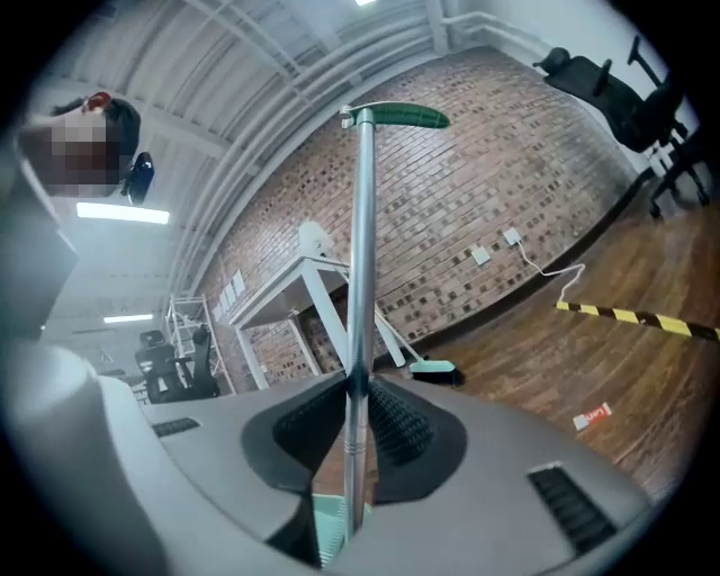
Prompt: I'd like the distance from the camera to the spot at (306, 197).
Response: around 1.39 metres

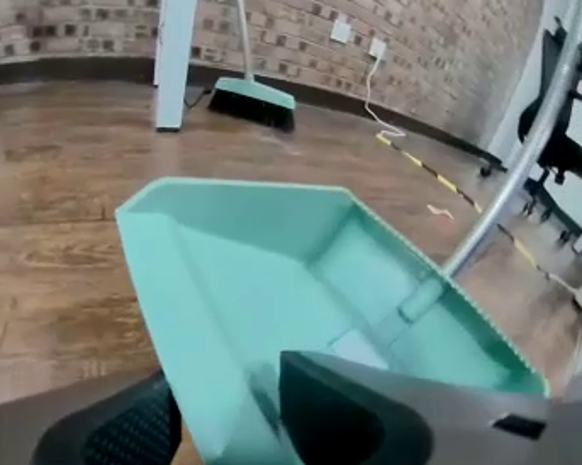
Prompt: I'd like the distance from the camera to the spot at (50, 46).
Response: around 0.51 metres

